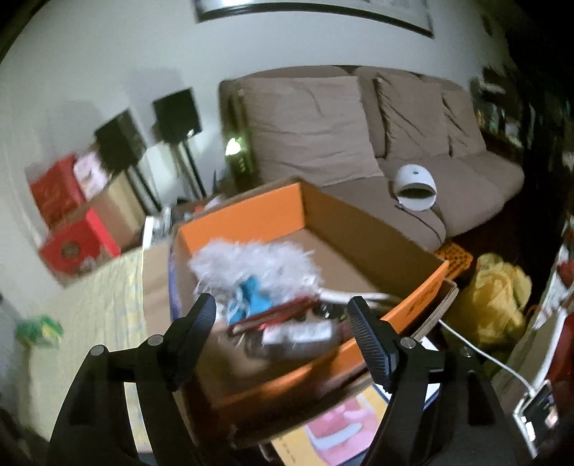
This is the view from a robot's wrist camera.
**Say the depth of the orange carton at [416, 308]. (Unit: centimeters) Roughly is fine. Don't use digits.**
seventeen centimetres

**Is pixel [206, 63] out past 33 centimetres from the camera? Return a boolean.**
true

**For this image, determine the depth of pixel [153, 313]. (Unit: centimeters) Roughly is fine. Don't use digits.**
twenty-nine centimetres

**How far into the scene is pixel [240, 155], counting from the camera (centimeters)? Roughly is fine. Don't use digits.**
fifty-nine centimetres

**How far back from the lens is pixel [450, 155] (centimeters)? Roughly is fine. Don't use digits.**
one hundred one centimetres

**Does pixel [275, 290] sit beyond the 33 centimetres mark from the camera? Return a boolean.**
false

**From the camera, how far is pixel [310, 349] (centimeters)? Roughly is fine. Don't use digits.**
twenty centimetres

